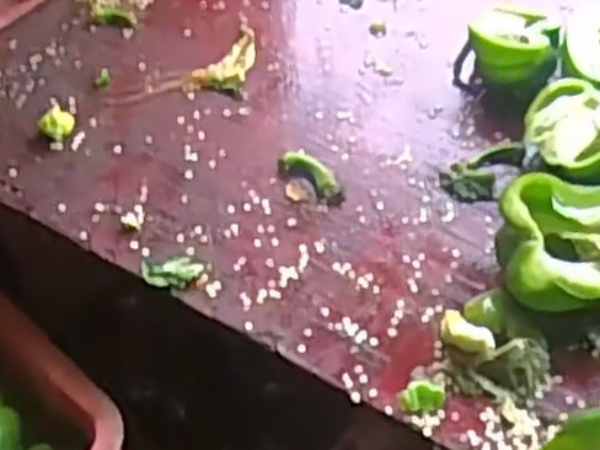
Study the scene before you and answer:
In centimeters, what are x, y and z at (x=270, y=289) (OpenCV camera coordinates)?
(-1.7, 3.7, 52.7)

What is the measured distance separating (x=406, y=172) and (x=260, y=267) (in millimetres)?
116

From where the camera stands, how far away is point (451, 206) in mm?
555

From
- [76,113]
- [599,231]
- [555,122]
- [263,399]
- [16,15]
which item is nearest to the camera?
[599,231]

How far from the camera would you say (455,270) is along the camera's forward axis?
526 millimetres

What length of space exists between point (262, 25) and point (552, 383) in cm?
34.6

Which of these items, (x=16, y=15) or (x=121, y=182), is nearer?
(x=121, y=182)

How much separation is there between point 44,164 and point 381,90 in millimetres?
231

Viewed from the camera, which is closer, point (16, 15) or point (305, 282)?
point (305, 282)

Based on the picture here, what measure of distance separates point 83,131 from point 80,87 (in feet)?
0.147

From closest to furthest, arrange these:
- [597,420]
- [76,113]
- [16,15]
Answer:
[597,420] → [76,113] → [16,15]

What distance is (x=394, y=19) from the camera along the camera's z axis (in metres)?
0.676

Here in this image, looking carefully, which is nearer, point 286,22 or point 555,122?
point 555,122

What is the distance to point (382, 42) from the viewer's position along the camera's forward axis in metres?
0.661

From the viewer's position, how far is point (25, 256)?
31.72 inches

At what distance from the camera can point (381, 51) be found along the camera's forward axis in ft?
2.145

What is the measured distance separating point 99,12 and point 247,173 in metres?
0.199

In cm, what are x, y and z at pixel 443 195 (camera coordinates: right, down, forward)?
(9.0, -1.9, 56.2)

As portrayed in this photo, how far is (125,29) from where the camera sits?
2.216 feet

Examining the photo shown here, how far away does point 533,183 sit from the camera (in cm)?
49.6

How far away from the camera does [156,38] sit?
2.201 ft

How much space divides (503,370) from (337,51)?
282 millimetres

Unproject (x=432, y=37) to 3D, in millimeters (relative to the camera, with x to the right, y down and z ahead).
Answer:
(97, -137, 659)
